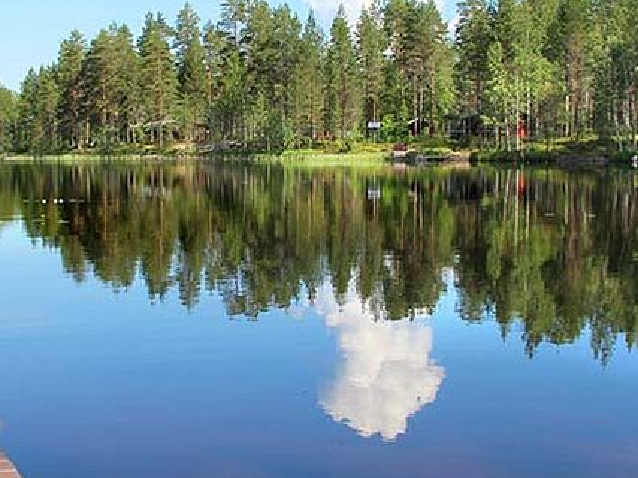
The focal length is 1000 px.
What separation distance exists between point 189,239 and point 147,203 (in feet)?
52.9

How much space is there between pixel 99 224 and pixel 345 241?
10.1m

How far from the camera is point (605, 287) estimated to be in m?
21.0

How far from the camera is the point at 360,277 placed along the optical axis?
74.2ft

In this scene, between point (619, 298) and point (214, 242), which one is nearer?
point (619, 298)

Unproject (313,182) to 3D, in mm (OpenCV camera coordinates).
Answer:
(-396, -3614, 64544)

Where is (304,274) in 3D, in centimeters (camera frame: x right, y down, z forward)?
(-35, 81, 2298)

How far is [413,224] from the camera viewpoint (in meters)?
35.0

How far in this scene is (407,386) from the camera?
12992 millimetres

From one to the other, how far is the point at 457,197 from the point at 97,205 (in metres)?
17.5

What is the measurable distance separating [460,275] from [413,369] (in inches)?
363

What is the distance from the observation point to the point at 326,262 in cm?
2509

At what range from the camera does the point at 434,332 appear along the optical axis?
16460mm

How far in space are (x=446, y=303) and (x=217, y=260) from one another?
25.9 ft

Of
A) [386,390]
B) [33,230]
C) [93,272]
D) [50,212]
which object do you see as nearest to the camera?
[386,390]

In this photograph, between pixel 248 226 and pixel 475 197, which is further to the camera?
pixel 475 197

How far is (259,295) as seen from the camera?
65.7 ft

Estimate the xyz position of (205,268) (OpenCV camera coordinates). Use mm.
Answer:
(-2716, 697, 23805)

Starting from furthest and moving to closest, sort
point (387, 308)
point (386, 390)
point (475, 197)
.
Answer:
point (475, 197)
point (387, 308)
point (386, 390)

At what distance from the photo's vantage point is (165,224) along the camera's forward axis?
3499 cm

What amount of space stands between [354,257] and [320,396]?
45.1 ft

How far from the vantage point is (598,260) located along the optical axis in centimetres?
2517

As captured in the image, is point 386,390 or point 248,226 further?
point 248,226
